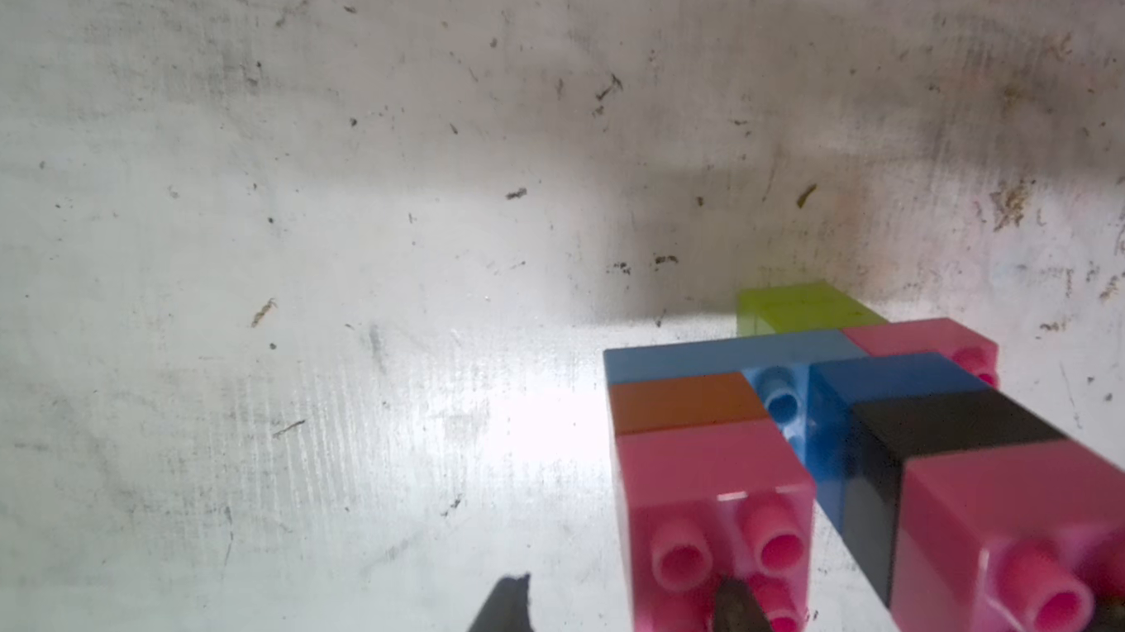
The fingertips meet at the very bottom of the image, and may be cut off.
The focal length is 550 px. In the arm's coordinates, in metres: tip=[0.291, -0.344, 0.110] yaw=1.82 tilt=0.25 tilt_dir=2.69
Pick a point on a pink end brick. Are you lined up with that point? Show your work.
Pink end brick: at (713, 487)
Spot straight below the gripper: (620, 607)
Gap right in the image: about 0.016 m
Gap up in the image: about 0.021 m
Image right, in the arm's axes = (cos(yaw), sin(yaw)) = (cos(1.82), sin(1.82)) = (-0.247, 0.969)
Image up, in the arm's axes = (-sin(yaw), cos(yaw)) = (-0.969, -0.247)
Move = gap right * image right + gap up * image up = 0.016 * (-0.247, 0.969) + 0.021 * (-0.969, -0.247) = (-0.024, 0.010) m
Goal = tip + move = (0.291, -0.344) + (-0.024, 0.010) = (0.267, -0.334) m
Length of the move = sqrt((-0.024)^2 + 0.010^2) = 0.026 m
Lined up (within 0.02 m)? 0.026 >= 0.02, so no
